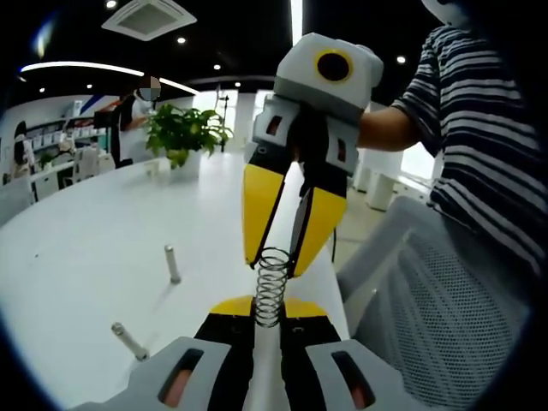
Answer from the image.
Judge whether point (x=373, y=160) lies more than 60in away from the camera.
Yes.
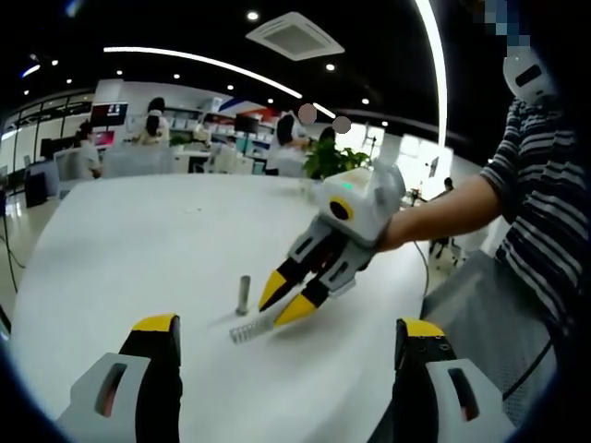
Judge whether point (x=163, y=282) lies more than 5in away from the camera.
Yes.
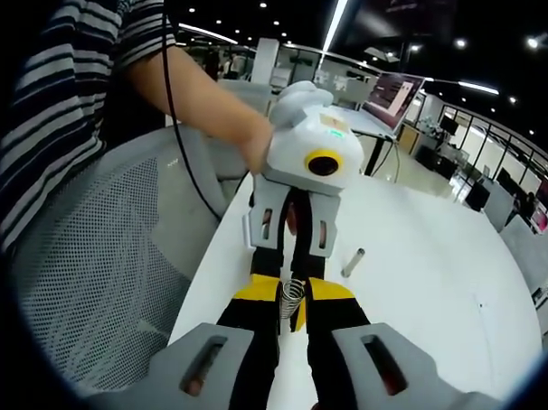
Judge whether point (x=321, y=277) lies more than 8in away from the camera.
No.
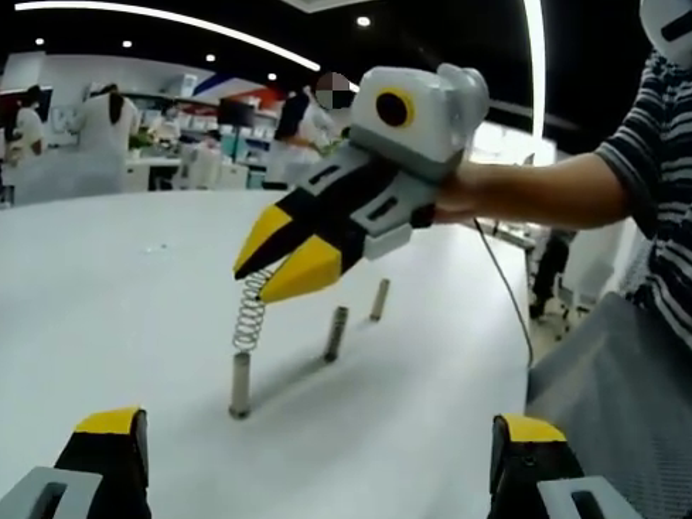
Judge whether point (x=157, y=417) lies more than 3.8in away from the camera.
Yes.
